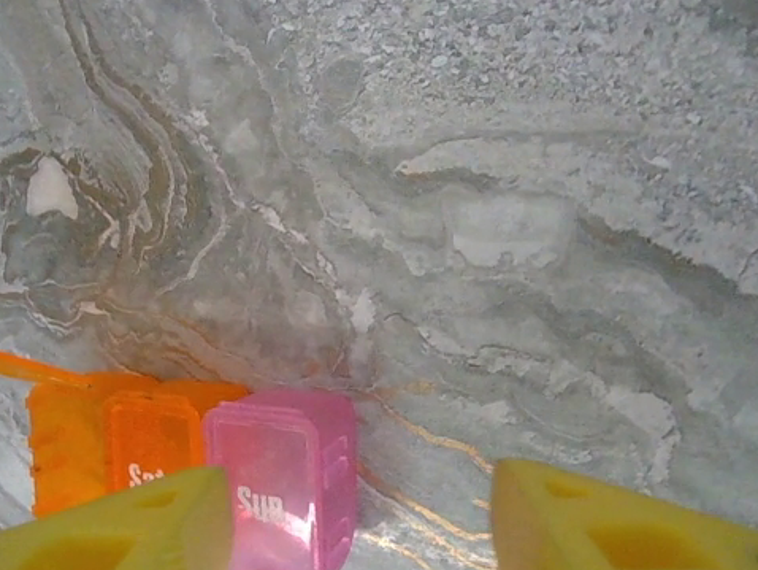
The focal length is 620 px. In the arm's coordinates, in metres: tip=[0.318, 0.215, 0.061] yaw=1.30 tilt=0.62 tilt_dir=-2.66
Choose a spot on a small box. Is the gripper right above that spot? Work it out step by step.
Small box: at (283, 443)
Going straight down, the gripper lands at: (450, 419)
Offset right in the image ~ -0.028 m
Offset up in the image ~ -0.001 m
Image right, in the arm's axes = (cos(yaw), sin(yaw)) = (cos(1.30), sin(1.30)) = (0.267, 0.964)
Image up, in the arm's axes = (-sin(yaw), cos(yaw)) = (-0.964, 0.267)
Move = offset right * image right + offset up * image up = -0.028 * (0.267, 0.964) + (-0.001) * (-0.964, 0.267) = (-0.007, -0.027) m
Goal = tip + move = (0.318, 0.215) + (-0.007, -0.027) = (0.311, 0.188) m
Length of the move = sqrt((-0.007)**2 + (-0.027)**2) = 0.028 m
Lined up (within 0.02 m)? 0.028 >= 0.02, so no
